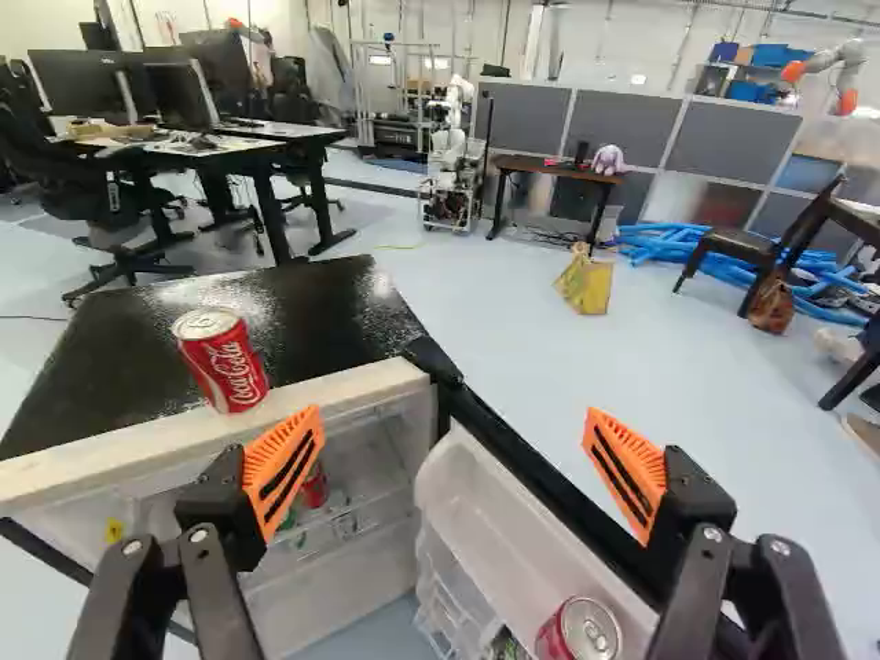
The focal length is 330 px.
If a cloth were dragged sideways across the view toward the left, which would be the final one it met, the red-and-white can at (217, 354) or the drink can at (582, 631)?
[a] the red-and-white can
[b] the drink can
[a]
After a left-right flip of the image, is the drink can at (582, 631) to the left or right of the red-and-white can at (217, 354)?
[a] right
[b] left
[b]
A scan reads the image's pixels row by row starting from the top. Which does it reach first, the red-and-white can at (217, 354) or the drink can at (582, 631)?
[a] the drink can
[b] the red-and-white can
[b]
